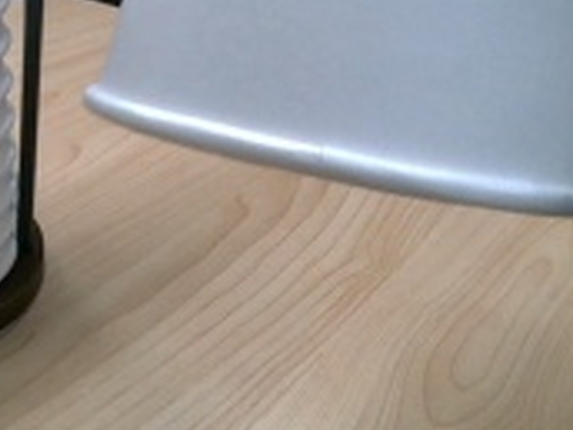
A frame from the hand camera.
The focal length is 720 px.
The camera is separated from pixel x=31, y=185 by 10 inches.
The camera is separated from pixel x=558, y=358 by 11 inches.
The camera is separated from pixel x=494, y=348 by 11 inches.
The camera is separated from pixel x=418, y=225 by 14 inches.
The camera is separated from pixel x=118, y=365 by 10 inches.
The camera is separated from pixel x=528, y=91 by 4 inches.
